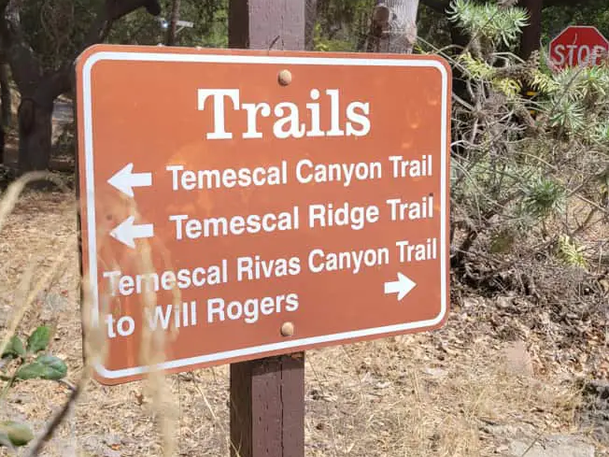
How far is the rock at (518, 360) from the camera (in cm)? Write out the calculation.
Edge pixels: (517, 340), (518, 375)
True size ≈ 20.9 cm
Size in the image = √((518 - 517)² + (375 - 340)²) = 35 px
Focal length ≈ 720 px
Distance from the camera = focal length · true size / size in the image = 720 · 20.9 / 35 = 429.9 cm
